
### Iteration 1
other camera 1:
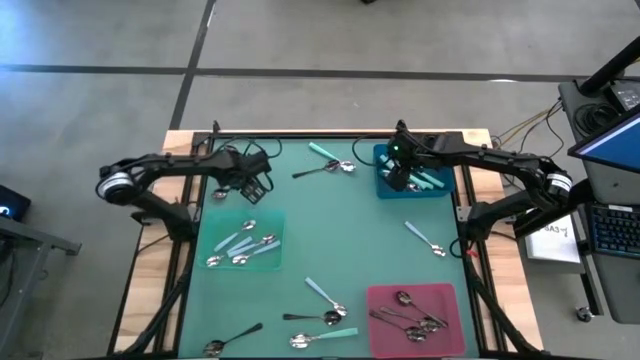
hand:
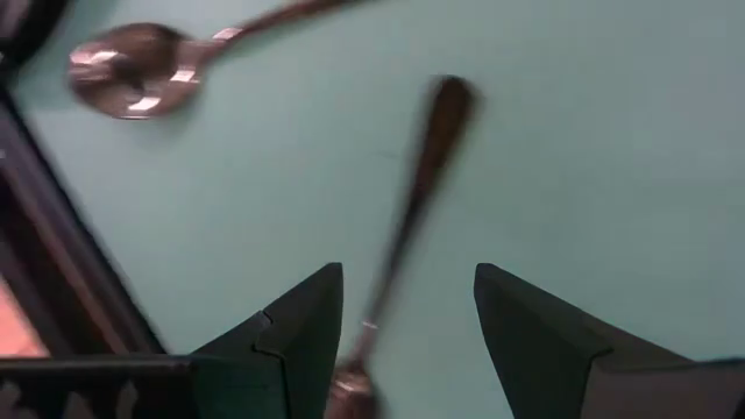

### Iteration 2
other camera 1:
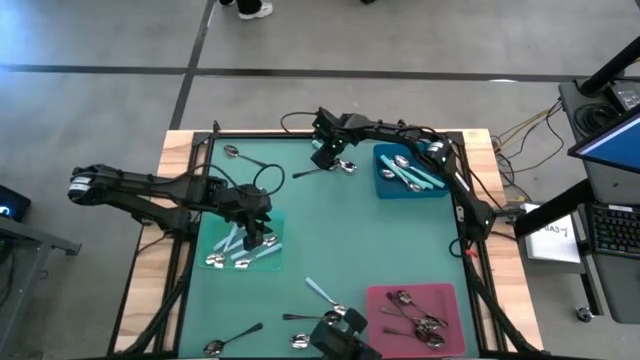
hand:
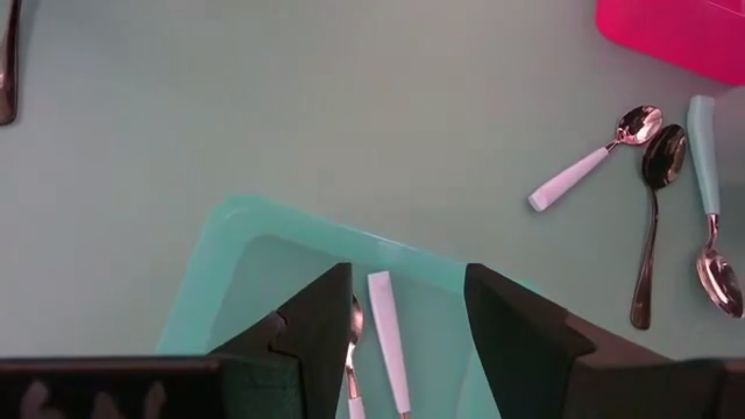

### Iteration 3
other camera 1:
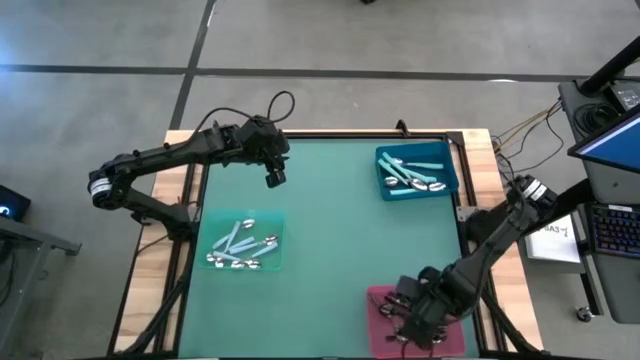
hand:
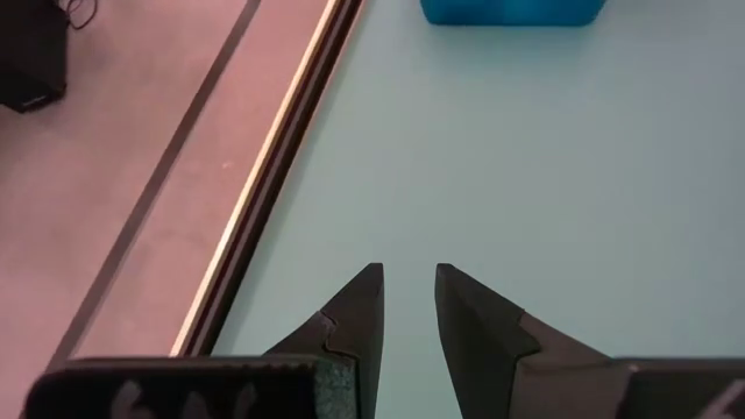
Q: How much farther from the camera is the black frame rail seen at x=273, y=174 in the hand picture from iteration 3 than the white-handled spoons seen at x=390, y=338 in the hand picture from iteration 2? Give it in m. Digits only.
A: 0.122
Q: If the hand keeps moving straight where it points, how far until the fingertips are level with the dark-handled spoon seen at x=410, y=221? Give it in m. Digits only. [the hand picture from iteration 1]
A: 0.034
